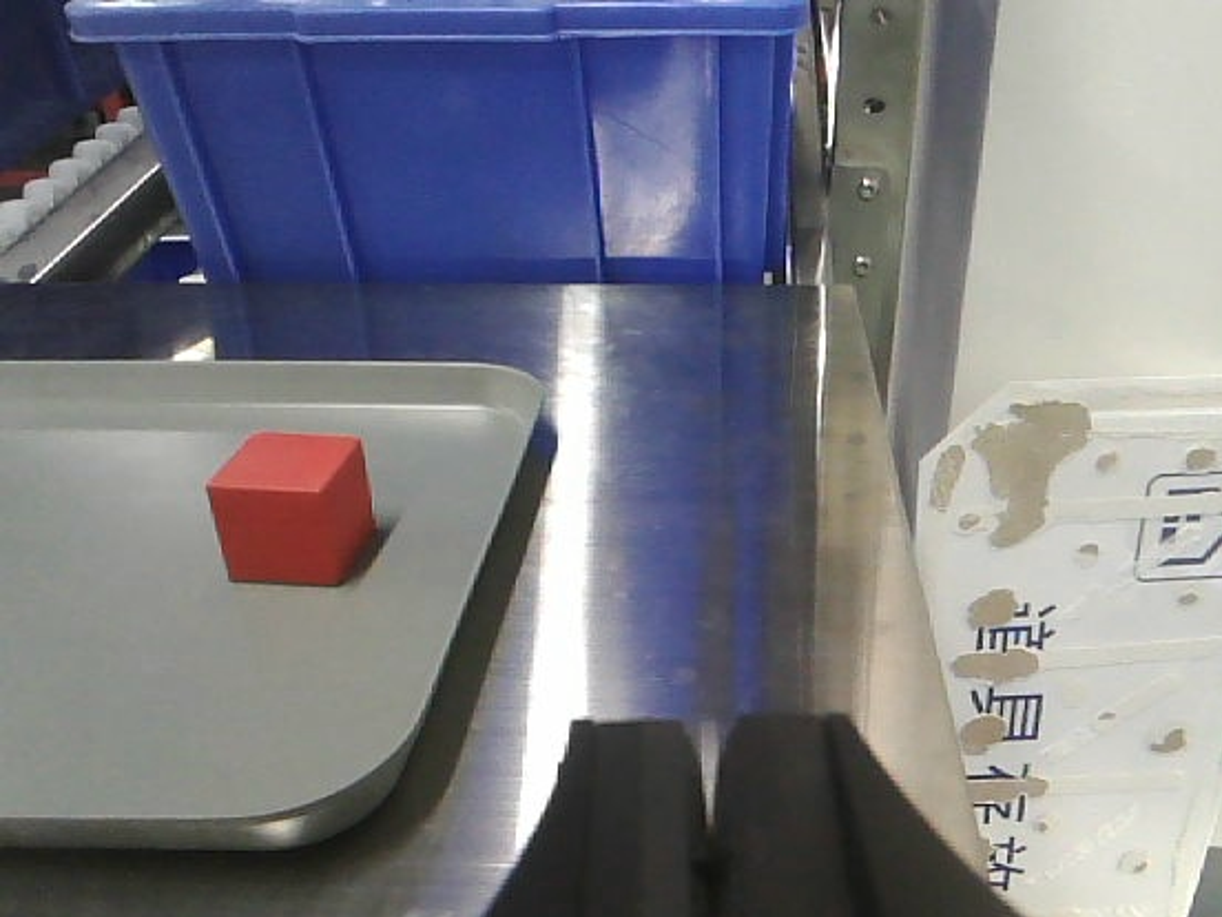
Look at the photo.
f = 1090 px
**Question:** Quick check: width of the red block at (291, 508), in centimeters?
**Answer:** about 4.8cm

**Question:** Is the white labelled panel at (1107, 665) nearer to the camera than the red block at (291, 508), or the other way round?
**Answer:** the red block

